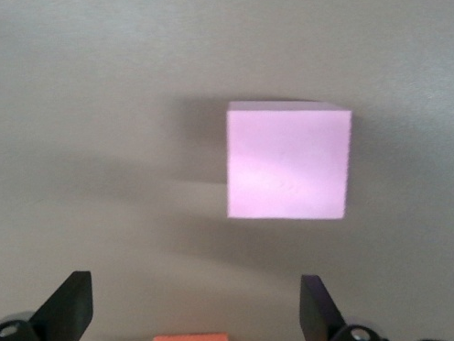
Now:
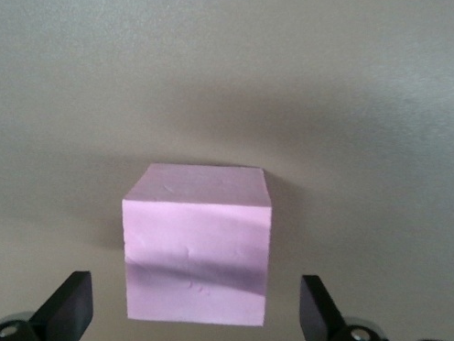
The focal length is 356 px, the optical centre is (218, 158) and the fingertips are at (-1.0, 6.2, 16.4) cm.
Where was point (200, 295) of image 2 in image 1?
[290, 193]
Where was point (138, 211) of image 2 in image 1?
[242, 119]
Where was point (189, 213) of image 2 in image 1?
[284, 119]
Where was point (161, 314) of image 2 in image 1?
[257, 212]
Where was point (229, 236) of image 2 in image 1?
[316, 138]
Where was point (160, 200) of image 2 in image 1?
[260, 109]
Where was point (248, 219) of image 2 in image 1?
[332, 122]
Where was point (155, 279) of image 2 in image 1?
[253, 180]
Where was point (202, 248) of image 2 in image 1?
[293, 151]
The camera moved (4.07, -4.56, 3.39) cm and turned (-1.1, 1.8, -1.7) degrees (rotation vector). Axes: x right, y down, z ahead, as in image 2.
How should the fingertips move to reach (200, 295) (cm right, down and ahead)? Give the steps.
Match in image 1: (290, 193)
Lens distortion: small
Corrected for the turn = (290, 193) rotated by (1.1, -1.8, 1.7) degrees = (277, 188)
Shift in y = 188 - 295 = -107 px
Pixels from centre = 188 - 158 = 30 px
Depth = (focal length × move down - pixels from centre × move ahead) / shift = (356 × (-4.56) - 30 × 3.39) / (-107) = (-1623.36 - 101.7) / (-107) = -1725.06 / (-107) = 16.1 cm
Right of the camera = (x - centre x) × depth / focal length = (200 - 218) × 16.1 / 356 = -0.8 cm
Down from the camera = (y - centre y) × depth / focal length = (295 - 158) × 16.1 / 356 = 6.2 cm
Offset = (right, down, depth) - fingertips = (-0.8, 6.2, 16.1) - (-1.0, 6.2, 16.4) = (0.2, 0.0, -0.3) cm
Between the fingers? yes
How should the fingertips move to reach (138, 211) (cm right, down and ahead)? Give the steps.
Match in image 1: (242, 119)
Lens distortion: small
Corrected for the turn = (242, 119) rotated by (1.1, -1.8, 1.7) degrees = (232, 113)
Shift in y = 113 - 211 = -98 px
Pixels from centre = 113 - 158 = -45 px
Depth = (focal length × move down - pixels from centre × move ahead) / shift = (356 × (-4.56) - (-45) × 3.39) / (-98) = (-1623.36 - (-152.55)) / (-98) = -1470.81 / (-98) = 15.0 cm
Right of the camera = (x - centre x) × depth / focal length = (138 - 218) × 15.0 / 356 = -3.4 cm
Down from the camera = (y - centre y) × depth / focal length = (211 - 158) × 15.0 / 356 = 2.2 cm
Offset = (right, down, depth) - fingertips = (-3.4, 2.2, 15.0) - (-1.0, 6.2, 16.4) = (-2.4, -4.0, -1.4) cm
Between the fingers? no
